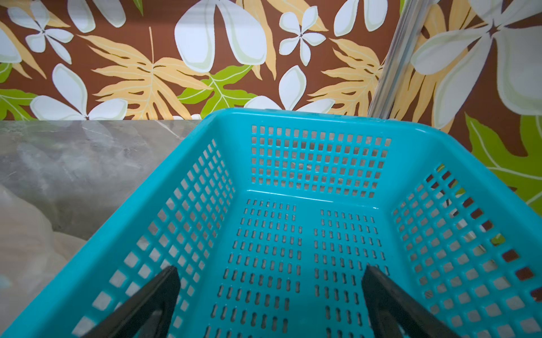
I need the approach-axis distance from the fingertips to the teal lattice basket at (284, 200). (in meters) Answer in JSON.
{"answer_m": 0.153}
